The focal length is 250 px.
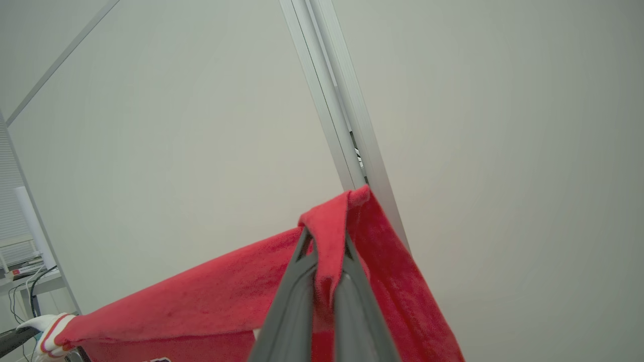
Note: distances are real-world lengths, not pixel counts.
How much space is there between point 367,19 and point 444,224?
12.70 inches

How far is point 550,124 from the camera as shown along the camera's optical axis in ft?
0.984

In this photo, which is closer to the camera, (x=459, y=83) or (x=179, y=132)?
(x=459, y=83)

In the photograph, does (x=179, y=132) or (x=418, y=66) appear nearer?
(x=418, y=66)

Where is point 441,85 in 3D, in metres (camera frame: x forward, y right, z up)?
(0.339, 0.166, 0.133)

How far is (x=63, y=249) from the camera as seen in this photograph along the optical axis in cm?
71.6

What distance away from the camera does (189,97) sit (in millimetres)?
489

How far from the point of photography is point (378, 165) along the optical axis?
1.273 feet

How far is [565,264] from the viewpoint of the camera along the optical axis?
1.023ft

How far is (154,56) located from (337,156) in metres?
0.446

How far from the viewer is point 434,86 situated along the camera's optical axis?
0.343 m

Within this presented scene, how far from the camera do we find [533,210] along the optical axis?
1.046 ft

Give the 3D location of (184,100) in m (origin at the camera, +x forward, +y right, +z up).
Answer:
(0.494, -0.274, 0.163)

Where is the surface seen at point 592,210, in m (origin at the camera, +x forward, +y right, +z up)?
(0.294, 0.337, -0.036)

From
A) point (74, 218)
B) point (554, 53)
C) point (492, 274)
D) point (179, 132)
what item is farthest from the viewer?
point (74, 218)

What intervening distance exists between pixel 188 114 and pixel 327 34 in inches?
12.36

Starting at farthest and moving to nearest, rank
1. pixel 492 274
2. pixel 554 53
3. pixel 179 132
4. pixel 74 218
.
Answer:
1. pixel 74 218
2. pixel 179 132
3. pixel 492 274
4. pixel 554 53

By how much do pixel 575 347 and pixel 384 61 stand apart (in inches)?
18.85

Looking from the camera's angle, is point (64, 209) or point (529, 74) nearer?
point (529, 74)

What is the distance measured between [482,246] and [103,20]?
880 mm

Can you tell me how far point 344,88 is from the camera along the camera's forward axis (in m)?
0.390

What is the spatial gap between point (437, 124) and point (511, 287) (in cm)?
24.9

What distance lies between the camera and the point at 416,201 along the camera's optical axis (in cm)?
37.3
